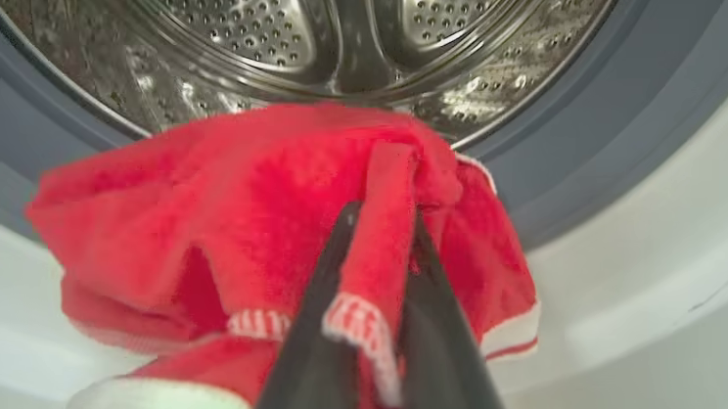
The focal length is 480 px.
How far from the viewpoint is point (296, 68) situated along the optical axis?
52.8 cm

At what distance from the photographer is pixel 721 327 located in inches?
8.49

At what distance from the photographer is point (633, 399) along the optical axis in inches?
9.90

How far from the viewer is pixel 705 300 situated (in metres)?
0.21

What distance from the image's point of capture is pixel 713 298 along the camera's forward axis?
209mm

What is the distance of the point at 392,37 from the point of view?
514 mm

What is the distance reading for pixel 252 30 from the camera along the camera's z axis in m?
0.50

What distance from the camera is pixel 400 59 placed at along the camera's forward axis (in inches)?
20.64

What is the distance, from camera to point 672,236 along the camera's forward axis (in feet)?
0.65
